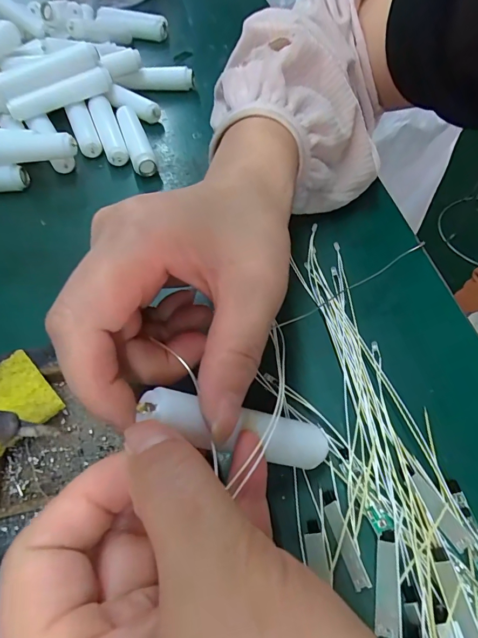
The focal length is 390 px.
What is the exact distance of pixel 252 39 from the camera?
0.25 meters

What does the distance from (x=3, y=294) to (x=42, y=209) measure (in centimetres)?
7.6

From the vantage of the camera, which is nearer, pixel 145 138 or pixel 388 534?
pixel 388 534

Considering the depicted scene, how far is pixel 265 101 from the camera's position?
21.9 centimetres

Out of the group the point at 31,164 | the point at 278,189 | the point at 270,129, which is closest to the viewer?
the point at 278,189

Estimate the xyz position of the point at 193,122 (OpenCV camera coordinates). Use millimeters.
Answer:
(-41, -178, 354)

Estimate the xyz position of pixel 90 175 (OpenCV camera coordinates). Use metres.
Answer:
(-0.121, -0.116, 0.317)

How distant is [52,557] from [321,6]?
32.8 centimetres

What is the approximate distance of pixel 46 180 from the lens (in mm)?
311

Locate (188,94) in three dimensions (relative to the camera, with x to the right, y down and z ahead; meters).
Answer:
(-0.051, -0.222, 0.387)

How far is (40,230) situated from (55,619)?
260 mm

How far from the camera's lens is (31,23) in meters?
0.38

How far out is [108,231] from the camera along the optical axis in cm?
13.0

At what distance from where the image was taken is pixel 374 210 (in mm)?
275

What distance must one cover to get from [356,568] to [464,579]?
4.4 centimetres

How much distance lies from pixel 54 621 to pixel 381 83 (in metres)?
0.34

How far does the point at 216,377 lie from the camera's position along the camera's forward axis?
0.13 m

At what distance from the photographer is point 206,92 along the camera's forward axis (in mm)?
376

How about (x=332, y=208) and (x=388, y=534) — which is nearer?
(x=388, y=534)

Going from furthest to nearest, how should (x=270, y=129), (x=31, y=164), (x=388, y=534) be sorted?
(x=31, y=164)
(x=270, y=129)
(x=388, y=534)

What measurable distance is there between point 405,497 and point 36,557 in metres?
0.14

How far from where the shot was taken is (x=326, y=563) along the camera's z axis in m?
0.16
